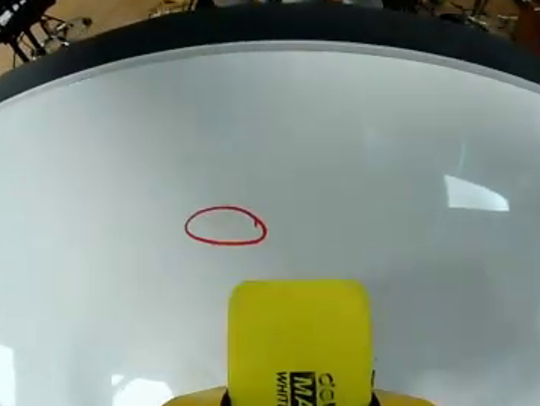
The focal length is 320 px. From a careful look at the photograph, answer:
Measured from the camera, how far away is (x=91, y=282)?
6.70 inches

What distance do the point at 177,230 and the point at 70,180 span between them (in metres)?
0.106

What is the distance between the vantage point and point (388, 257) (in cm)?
15.9

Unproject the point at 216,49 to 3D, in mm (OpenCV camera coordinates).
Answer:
(-46, -129, 240)

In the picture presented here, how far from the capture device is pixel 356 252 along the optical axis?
16.2 centimetres

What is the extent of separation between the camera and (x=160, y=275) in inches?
6.59

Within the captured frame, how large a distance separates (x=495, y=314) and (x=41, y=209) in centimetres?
31.5

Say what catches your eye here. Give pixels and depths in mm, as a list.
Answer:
- eraser (296,353): 88 mm

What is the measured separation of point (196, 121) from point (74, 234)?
0.112 meters

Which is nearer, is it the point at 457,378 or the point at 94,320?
the point at 457,378

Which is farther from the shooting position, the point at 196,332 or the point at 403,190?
the point at 403,190

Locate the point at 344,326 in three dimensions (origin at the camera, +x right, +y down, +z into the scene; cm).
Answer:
(2.3, 3.8, 9.1)

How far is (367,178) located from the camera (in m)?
0.179

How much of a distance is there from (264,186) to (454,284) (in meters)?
0.121

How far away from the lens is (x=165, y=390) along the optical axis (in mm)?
141

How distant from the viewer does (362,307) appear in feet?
0.309

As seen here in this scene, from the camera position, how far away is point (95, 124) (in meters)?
0.224

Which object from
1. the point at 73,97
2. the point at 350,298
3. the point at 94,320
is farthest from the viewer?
the point at 73,97
